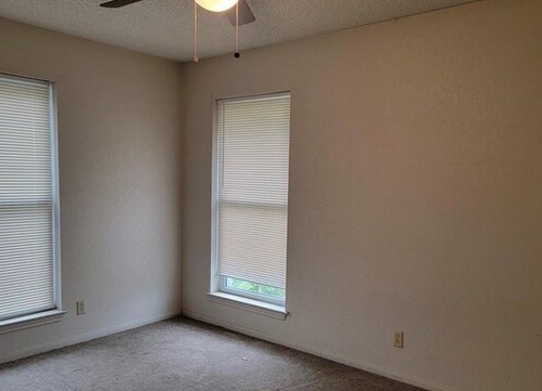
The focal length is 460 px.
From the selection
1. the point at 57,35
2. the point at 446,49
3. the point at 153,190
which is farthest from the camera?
the point at 153,190

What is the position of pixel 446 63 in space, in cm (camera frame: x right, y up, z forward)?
(111, 83, 298)

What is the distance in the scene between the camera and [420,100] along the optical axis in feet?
10.1

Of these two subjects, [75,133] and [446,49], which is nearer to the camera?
[446,49]

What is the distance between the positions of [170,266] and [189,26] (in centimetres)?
229

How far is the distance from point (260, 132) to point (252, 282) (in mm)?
1320

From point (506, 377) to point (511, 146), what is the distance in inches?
54.0

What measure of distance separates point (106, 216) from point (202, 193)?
35.8 inches

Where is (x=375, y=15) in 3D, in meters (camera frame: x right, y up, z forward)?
(0.69, 1.19, 3.10)

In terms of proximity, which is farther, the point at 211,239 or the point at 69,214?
the point at 211,239

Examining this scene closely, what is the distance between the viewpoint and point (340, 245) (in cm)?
347

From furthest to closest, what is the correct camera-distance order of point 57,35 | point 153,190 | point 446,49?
point 153,190 → point 57,35 → point 446,49

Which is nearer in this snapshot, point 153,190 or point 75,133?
point 75,133

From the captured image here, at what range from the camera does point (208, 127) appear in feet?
14.1

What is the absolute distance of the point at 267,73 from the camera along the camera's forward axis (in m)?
3.83

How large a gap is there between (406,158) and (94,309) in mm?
2798

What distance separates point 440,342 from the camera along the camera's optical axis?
304cm

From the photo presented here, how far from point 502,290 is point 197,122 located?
9.51 ft

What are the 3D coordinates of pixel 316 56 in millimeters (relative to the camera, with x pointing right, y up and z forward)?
(342, 1051, 3538)

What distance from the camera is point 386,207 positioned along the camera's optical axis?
10.6ft

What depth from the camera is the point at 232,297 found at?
4197 mm

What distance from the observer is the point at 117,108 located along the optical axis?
3956 millimetres

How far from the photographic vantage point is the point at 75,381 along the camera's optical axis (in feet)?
9.98
